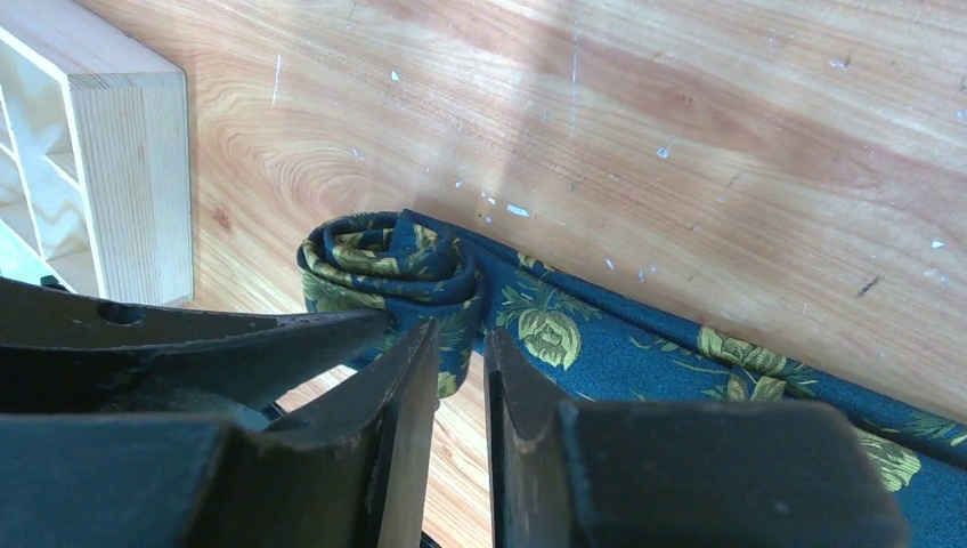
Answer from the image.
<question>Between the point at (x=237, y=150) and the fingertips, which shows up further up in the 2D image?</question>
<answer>The point at (x=237, y=150)</answer>
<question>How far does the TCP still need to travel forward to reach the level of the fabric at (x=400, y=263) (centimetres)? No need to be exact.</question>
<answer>~3 centimeters</answer>
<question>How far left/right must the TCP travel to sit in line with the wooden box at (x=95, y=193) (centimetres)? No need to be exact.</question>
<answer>Left: 19 centimeters</answer>
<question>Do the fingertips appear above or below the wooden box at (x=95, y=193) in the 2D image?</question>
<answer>Below</answer>
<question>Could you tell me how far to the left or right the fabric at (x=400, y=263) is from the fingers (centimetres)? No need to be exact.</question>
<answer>Left: 2 centimeters</answer>
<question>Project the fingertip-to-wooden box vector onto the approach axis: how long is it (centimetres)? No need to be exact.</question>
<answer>~11 centimeters</answer>
